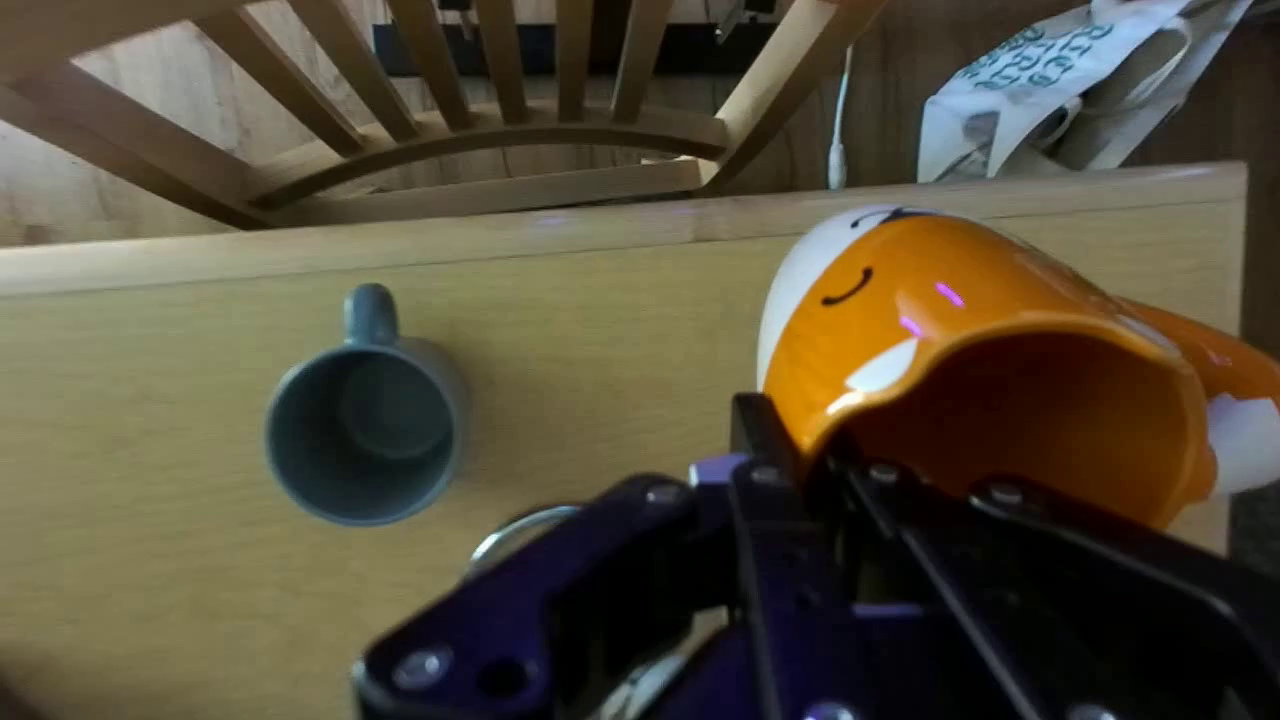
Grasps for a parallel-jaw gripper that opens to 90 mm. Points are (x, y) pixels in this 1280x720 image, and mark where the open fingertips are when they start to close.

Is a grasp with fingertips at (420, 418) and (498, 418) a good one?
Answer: Yes

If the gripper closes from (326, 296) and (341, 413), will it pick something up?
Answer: Yes

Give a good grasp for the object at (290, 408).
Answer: [[332, 297], [335, 413]]

